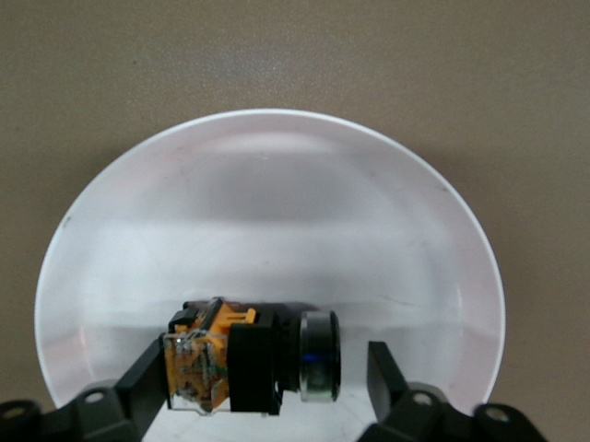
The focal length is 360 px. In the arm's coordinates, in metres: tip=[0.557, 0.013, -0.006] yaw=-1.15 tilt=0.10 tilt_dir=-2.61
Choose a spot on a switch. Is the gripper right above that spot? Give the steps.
Switch: pixel (245, 364)
Spot straight below the gripper: (273, 352)
Gap right in the picture ≈ -0.008 m
Gap up in the picture ≈ 0.016 m (measured in the arm's xy plane; from this camera angle, the point appears below the landing spot)
Picture right, in the arm's axes = (cos(yaw), sin(yaw)) = (cos(-1.15), sin(-1.15)) = (0.408, -0.913)
Picture up, in the arm's axes = (-sin(yaw), cos(yaw)) = (0.913, 0.408)
Move = gap right × picture right + gap up × picture up = -0.008 × (0.408, -0.913) + 0.016 × (0.913, 0.408) = (0.011, 0.014) m
New position = tip + move = (0.557, 0.013) + (0.011, 0.014) = (0.568, 0.027) m
Length of the move = √(0.011² + 0.014²) = 0.018 m
Lined up (within 0.02 m)? 0.018 < 0.02, so yes
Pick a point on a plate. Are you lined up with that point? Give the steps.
Plate: pixel (276, 203)
Spot straight below the gripper: (273, 352)
Gap right in the picture ≈ 0.002 m
Gap up in the picture ≈ 0.069 m
Picture right, in the arm's axes = (cos(yaw), sin(yaw)) = (cos(-1.15), sin(-1.15)) = (0.408, -0.913)
Picture up, in the arm's axes = (-sin(yaw), cos(yaw)) = (0.913, 0.408)
Move = gap right × picture right + gap up × picture up = 0.002 × (0.408, -0.913) + 0.069 × (0.913, 0.408) = (0.064, 0.026) m
New position = tip + move = (0.557, 0.013) + (0.064, 0.026) = (0.621, 0.039) m
Length of the move = √(0.064² + 0.026²) = 0.069 m
Lined up (within 0.02 m)? 0.069 ≥ 0.02, so no
